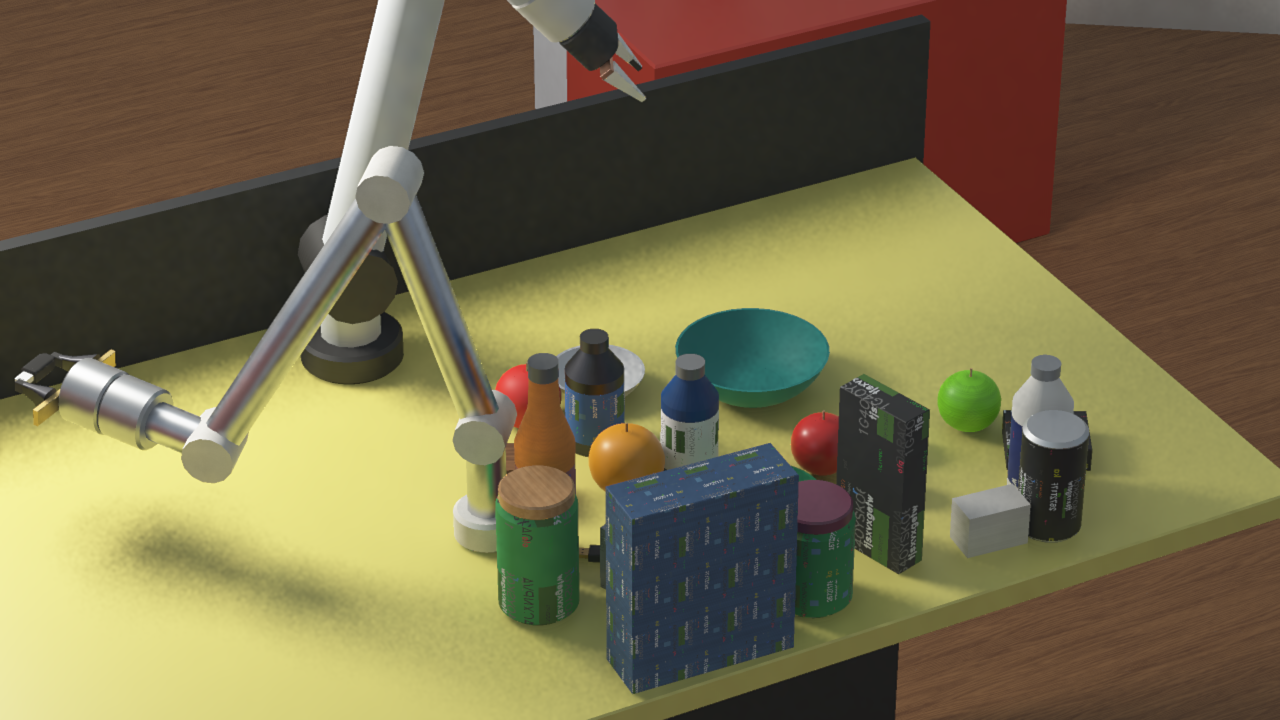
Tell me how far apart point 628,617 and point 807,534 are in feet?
0.673

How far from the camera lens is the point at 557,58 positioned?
562.7 cm

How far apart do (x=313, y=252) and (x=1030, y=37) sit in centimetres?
208.3

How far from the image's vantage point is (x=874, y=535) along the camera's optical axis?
11.112 feet

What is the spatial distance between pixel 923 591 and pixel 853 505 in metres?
0.112

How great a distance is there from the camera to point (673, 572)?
3.168 metres

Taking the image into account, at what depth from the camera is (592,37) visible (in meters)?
3.580

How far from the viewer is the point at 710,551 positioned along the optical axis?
3.175 meters

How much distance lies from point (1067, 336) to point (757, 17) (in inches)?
63.23

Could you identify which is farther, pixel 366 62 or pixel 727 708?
pixel 727 708

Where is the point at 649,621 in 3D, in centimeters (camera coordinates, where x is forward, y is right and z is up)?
(318.7, 0.9, -24.5)

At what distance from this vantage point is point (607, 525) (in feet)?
10.427

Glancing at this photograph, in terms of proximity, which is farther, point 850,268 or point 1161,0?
point 1161,0

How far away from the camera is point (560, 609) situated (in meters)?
3.306

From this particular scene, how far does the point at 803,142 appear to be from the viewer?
3.991 m

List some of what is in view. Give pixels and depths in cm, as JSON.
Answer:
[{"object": "jar", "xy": [537, 545], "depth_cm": 325.6}, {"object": "can", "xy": [1054, 473], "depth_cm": 337.7}]

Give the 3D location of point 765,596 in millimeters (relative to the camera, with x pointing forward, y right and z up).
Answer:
(3235, 119, -225)

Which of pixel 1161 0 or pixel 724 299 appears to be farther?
pixel 1161 0
